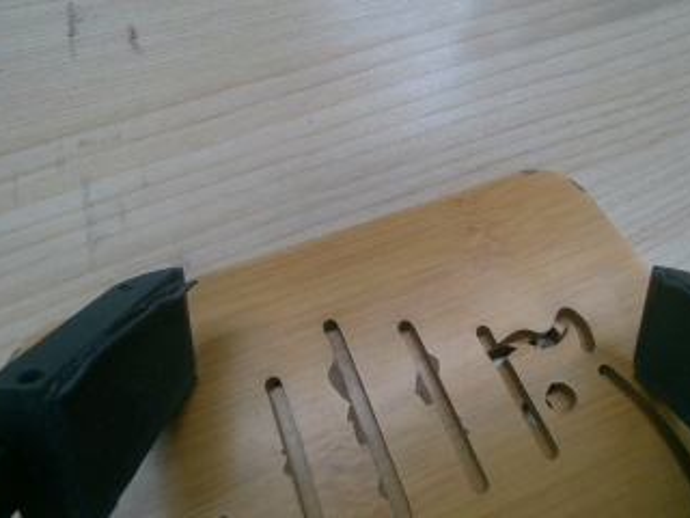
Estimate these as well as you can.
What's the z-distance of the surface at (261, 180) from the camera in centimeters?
13.6 centimetres

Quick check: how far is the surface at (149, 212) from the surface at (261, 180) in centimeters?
3.2 centimetres

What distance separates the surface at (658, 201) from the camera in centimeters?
12.7 centimetres

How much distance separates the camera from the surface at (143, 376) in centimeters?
7.2 centimetres

